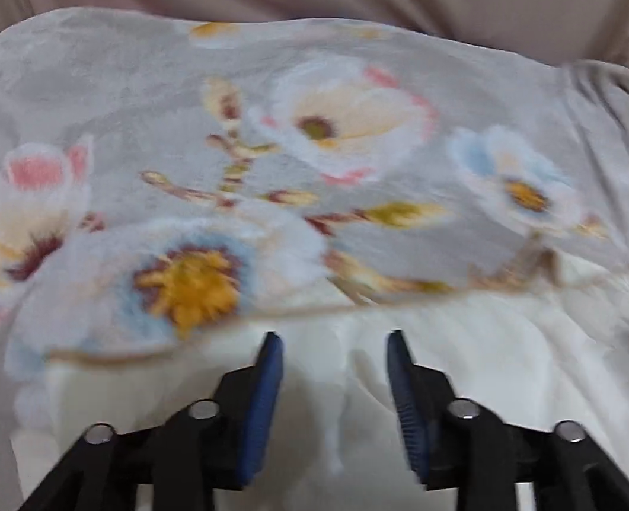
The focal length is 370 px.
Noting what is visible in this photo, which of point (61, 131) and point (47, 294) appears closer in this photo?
point (47, 294)

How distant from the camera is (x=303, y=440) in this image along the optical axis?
14.7 centimetres

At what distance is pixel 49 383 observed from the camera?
15.8 cm

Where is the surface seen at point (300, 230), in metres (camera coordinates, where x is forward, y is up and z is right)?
(0.252, 0.017, -0.010)

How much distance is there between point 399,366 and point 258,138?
0.26m

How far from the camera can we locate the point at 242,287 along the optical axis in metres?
0.22

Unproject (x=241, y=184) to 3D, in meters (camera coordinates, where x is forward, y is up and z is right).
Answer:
(0.275, 0.054, -0.056)

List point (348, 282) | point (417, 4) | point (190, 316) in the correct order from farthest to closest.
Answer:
point (417, 4)
point (348, 282)
point (190, 316)

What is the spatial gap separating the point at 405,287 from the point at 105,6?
51.2 cm

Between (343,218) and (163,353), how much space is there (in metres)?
0.15

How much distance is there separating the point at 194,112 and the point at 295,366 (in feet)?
0.83

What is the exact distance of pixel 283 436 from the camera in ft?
0.48

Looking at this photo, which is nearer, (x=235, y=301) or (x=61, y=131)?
(x=235, y=301)

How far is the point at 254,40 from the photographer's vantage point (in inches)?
15.32

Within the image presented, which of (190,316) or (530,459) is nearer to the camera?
(530,459)

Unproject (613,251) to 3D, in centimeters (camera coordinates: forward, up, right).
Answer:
(29.3, 0.3, 31.4)

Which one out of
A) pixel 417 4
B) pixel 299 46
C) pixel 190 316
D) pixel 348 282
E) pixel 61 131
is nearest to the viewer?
pixel 190 316

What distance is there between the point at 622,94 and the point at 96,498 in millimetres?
762

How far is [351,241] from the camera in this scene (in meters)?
0.25

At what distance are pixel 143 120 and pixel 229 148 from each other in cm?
9.0

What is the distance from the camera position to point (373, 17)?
0.45 metres

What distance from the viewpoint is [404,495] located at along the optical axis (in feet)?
0.44

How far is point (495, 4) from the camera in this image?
0.42 m
